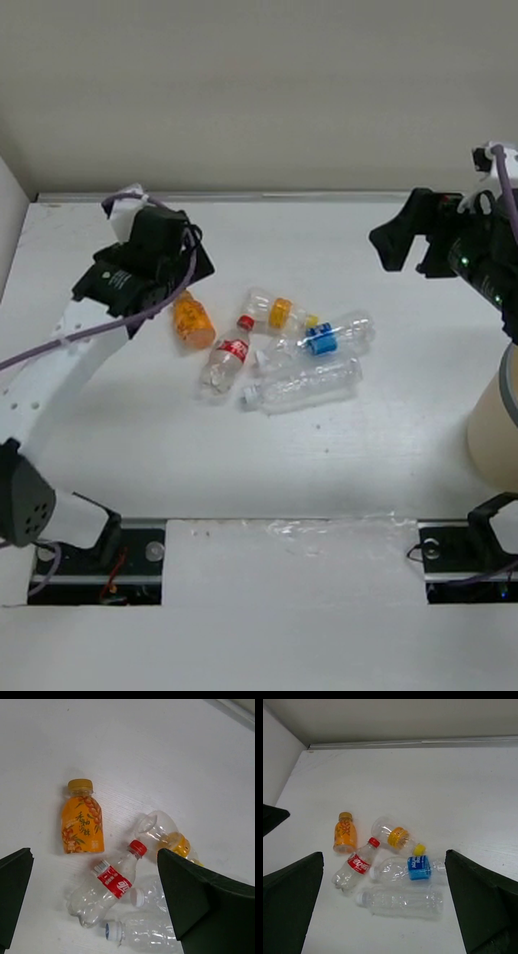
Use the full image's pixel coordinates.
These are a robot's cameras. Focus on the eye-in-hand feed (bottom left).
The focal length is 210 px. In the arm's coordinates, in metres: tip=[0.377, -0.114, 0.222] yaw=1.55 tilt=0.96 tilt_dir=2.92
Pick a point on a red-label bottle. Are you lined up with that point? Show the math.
Red-label bottle: pixel (109, 885)
Where the gripper would land if lowered vertically: (69, 845)
Error right in the picture ~ 0.058 m
Error up in the picture ~ -0.061 m
Picture right, in the arm's axes = (cos(yaw), sin(yaw)) = (cos(1.55), sin(1.55)) = (0.021, 1.000)
Picture up, in the arm's axes = (-sin(yaw), cos(yaw)) = (-1.000, 0.021)
Move = error right * picture right + error up * picture up = 0.058 * (0.021, 1.000) + (-0.061) * (-1.000, 0.021) = (0.062, 0.057) m
Goal = tip + move = (0.377, -0.114) + (0.062, 0.057) = (0.439, -0.057) m
Distance to move = sqrt(0.062**2 + 0.057**2) = 0.084 m
Lined up (within 0.02 m)? 0.084 >= 0.02, so no
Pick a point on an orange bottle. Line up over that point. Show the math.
Orange bottle: pixel (82, 824)
Where the gripper would land if lowered vertically: (69, 845)
Error right in the picture ~ 0.018 m
Error up in the picture ~ 0.031 m
Picture right, in the arm's axes = (cos(yaw), sin(yaw)) = (cos(1.55), sin(1.55)) = (0.021, 1.000)
Picture up, in the arm's axes = (-sin(yaw), cos(yaw)) = (-1.000, 0.021)
Move = error right * picture right + error up * picture up = 0.018 * (0.021, 1.000) + 0.031 * (-1.000, 0.021) = (-0.031, 0.019) m
Goal = tip + move = (0.377, -0.114) + (-0.031, 0.019) = (0.346, -0.095) m
Distance to move = sqrt((-0.031)**2 + 0.019**2) = 0.036 m
Lined up to begin with (within 0.02 m)? 0.036 >= 0.02, so no
